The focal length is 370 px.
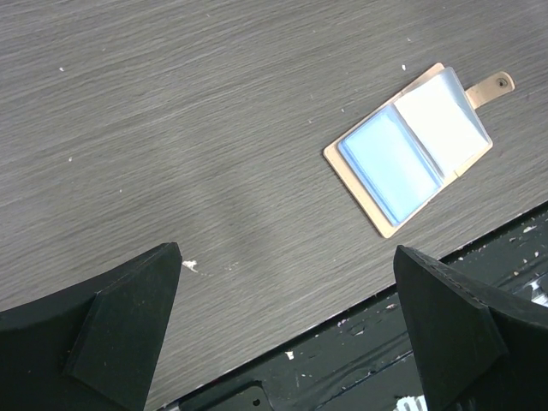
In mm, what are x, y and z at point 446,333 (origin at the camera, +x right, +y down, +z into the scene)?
(47, 35, 97)

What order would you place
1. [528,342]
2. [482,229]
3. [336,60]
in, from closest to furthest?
[528,342] → [336,60] → [482,229]

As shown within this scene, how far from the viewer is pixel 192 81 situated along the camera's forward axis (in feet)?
1.058

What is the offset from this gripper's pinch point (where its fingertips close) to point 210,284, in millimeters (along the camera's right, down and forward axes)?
(-59, 49, 171)

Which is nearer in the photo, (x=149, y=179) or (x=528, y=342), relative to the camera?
(x=528, y=342)

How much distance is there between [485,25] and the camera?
0.378 m

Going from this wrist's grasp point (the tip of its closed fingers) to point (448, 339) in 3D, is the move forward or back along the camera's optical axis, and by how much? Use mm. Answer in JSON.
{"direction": "back", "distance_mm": 53}

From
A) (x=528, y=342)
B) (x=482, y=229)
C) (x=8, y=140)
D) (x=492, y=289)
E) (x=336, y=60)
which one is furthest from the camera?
(x=482, y=229)

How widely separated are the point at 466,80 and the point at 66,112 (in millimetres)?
376

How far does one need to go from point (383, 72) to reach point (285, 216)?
0.171 m

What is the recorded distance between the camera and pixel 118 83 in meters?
0.312

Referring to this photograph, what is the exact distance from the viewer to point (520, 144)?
1.255 feet

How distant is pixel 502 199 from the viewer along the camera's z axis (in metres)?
0.377

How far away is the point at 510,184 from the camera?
37.9 cm

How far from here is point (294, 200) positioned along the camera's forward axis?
0.336 metres

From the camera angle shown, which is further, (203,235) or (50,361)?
(203,235)

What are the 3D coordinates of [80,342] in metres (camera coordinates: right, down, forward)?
(-0.042, 0.030, 0.082)

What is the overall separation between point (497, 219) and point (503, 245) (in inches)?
1.09

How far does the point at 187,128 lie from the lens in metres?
0.321

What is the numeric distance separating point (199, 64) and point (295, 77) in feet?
0.284

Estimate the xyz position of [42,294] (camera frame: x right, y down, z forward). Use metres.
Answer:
(-0.181, 0.070, 0.297)

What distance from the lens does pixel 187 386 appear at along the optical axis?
0.316m

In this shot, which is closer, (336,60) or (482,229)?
(336,60)

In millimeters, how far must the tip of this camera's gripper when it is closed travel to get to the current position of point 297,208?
188

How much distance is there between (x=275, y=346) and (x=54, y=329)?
279 millimetres

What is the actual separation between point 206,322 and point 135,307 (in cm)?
22.2

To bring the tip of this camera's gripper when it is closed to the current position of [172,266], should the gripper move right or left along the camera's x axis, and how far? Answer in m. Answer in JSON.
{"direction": "left", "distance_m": 0.043}
